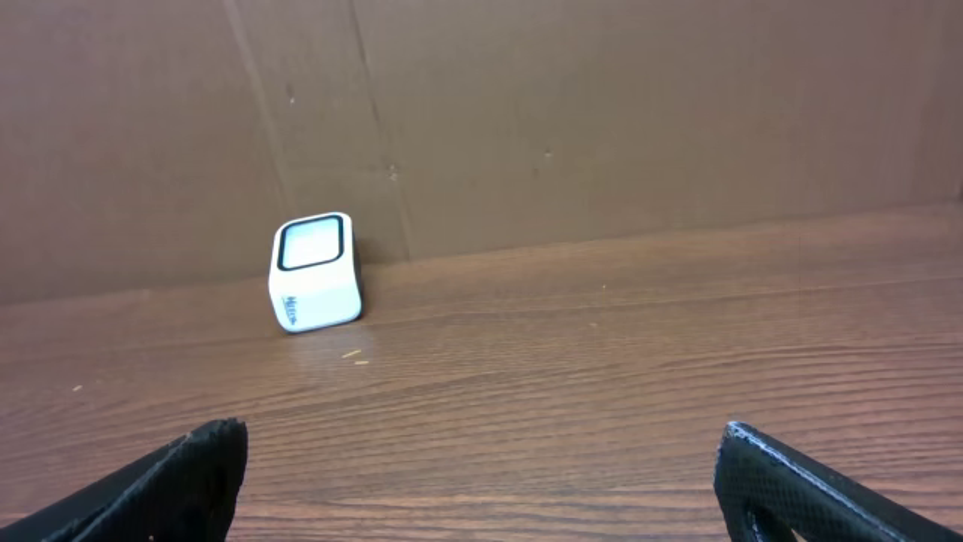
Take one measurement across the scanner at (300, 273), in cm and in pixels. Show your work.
Actual span: about 9.2 cm
Endpoints: (268, 278), (356, 267)
Span in pixels = sqrt((356 - 268)^2 + (278 - 267)^2) = 89 px
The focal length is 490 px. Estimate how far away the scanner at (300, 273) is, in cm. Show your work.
Distance from the camera = focal length * actual span / span in pixels = 490 * 9.2 / 89 = 50.7 cm
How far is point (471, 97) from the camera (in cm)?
56.3
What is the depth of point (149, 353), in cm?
53.5
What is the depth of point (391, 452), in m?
0.35
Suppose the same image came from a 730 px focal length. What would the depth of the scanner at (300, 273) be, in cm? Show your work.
Distance from the camera = focal length * actual span / span in pixels = 730 * 9.2 / 89 = 75.5 cm
